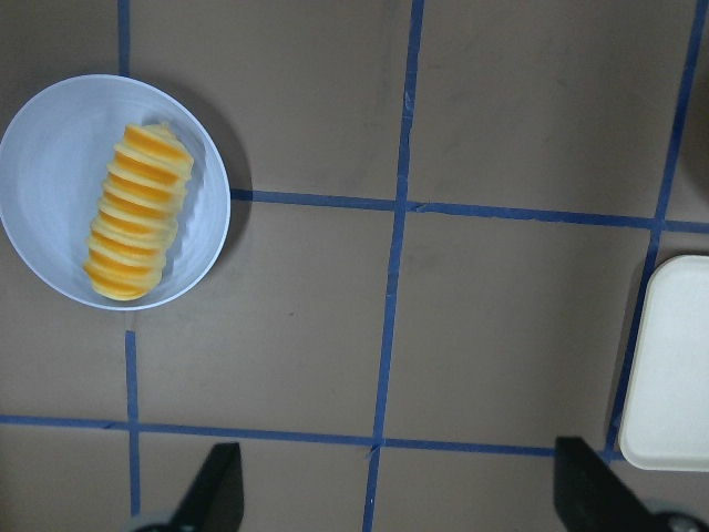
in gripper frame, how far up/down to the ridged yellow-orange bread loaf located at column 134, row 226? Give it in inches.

up: 2.4 inches

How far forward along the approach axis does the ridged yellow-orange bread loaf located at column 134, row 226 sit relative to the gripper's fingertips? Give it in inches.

about 10.7 inches

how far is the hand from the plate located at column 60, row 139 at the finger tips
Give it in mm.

about 430 millimetres

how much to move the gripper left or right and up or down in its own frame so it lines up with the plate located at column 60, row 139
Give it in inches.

left: 10.7 inches and up: 5.3 inches

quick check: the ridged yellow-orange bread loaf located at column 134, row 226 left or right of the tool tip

left

